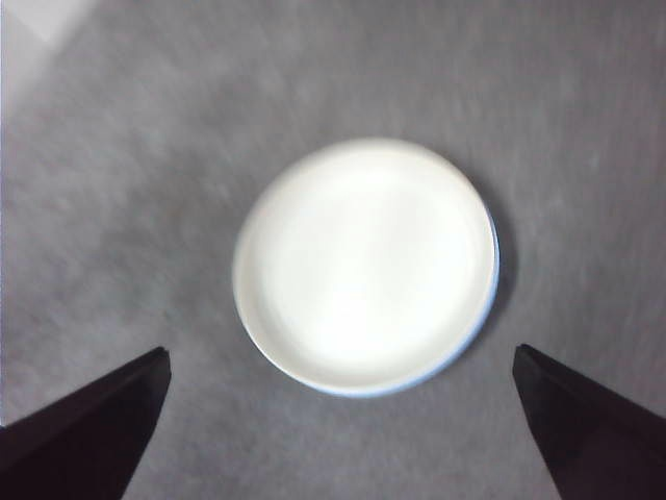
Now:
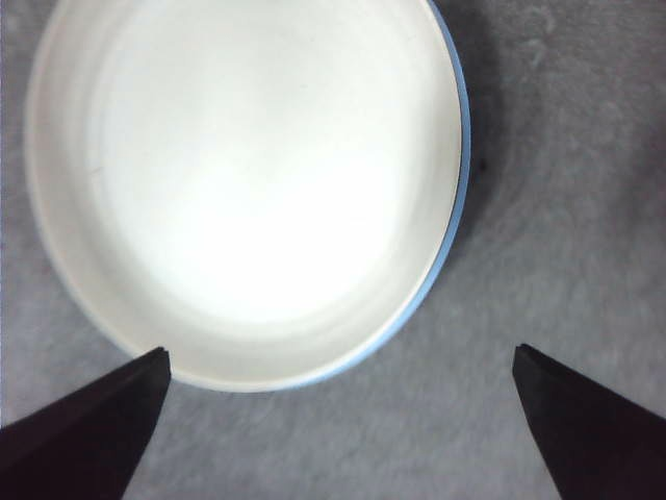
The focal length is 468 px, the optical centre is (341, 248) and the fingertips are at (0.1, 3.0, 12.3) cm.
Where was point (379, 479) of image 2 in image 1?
[430, 483]
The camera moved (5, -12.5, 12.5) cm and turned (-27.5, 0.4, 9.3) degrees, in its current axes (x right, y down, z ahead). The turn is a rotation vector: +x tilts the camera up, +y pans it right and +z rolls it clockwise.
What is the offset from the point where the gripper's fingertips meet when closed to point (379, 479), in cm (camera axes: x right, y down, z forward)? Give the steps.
Same point in image 1: (430, 483)
Lens distortion: small
Without the rotation = (430, 483) rotated by (27.5, -0.4, -9.3) degrees = (434, 227)
Parallax in y = 227 - 479 = -252 px
Pixels from centre = 227 - 248 = -21 px
Depth = (focal length * move down - pixels from centre * move ahead) / parallax = (468 * (-12.5) - (-21) * 12.5) / (-252) = (-5850 - (-262.5)) / (-252) = -5587.5 / (-252) = 22.2 cm
Right of the camera = (x - centre x) * depth / focal length = (379 - 341) * 22.2 / 468 = 1.8 cm
Down from the camera = (y - centre y) * depth / focal length = (479 - 248) * 22.2 / 468 = 11.0 cm
From the fingertips = (right, down, depth) - fingertips = (1.8, 11.0, 22.2) - (0.1, 3.0, 12.3) = (1.7, 8.0, 9.9) cm
Between the fingers? no
